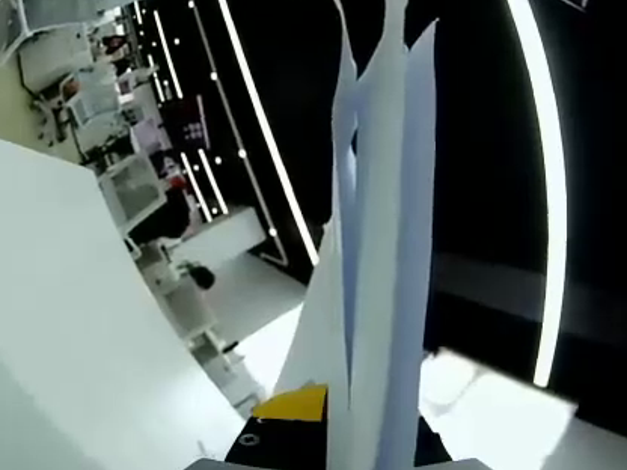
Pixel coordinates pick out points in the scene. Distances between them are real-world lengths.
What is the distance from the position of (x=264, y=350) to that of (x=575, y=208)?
4.06 metres

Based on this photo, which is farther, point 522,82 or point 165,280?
point 165,280

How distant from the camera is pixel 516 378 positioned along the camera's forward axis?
8.038 feet

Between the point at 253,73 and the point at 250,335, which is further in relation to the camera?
the point at 250,335

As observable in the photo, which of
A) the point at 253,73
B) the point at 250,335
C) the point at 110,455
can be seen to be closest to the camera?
the point at 110,455

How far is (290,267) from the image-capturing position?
637.2cm

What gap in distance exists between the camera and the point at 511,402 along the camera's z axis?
222.2cm

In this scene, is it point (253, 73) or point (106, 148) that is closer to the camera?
point (106, 148)

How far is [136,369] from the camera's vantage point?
0.34 meters

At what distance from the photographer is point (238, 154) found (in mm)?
5576

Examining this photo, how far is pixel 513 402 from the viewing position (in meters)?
2.22

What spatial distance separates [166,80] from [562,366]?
8.40 m

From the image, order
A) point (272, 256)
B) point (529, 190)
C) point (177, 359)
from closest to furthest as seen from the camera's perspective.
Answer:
point (177, 359) → point (529, 190) → point (272, 256)

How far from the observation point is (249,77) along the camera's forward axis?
3.68 metres

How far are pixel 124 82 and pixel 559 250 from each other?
15.655 ft

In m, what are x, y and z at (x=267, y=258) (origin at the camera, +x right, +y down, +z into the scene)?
(-1.056, 0.534, 7.248)

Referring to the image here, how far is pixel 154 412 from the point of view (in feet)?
0.98

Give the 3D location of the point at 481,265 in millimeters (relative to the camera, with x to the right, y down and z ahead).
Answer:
(1487, 272, 2532)

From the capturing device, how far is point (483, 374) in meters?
2.70

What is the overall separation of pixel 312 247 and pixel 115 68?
3.57 m

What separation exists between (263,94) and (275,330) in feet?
11.30

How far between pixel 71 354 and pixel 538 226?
2.57 metres

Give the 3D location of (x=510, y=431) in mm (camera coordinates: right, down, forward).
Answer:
(1677, 1710, 1963)
